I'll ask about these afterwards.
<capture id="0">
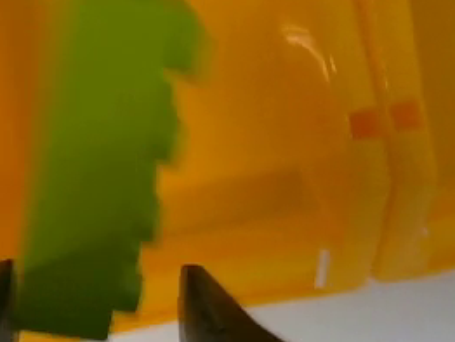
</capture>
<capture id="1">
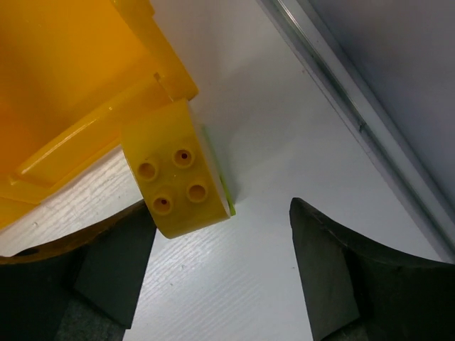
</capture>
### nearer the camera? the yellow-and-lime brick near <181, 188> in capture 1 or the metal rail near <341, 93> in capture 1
The yellow-and-lime brick

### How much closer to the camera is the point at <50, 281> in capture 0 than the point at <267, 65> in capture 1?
46 millimetres

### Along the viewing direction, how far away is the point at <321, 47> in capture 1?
Roughly 184 millimetres

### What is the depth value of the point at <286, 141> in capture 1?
Roughly 193 millimetres

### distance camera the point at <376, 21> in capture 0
Roughly 166 millimetres

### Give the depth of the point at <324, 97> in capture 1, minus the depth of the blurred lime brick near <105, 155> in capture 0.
55 millimetres

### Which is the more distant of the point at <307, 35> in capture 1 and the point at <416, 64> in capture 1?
The point at <307, 35> in capture 1

